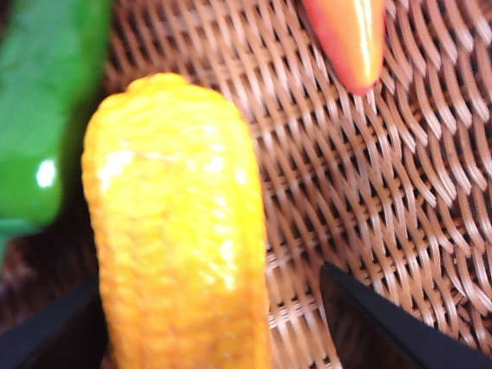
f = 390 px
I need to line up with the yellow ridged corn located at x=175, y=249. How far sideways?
Left 1.2 centimetres.
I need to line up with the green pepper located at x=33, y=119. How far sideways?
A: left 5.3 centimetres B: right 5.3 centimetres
A: left 5.3 centimetres
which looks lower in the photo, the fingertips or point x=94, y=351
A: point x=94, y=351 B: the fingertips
A: point x=94, y=351
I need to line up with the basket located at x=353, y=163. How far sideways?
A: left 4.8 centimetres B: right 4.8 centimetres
B: right 4.8 centimetres
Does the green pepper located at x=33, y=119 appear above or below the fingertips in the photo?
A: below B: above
B: above
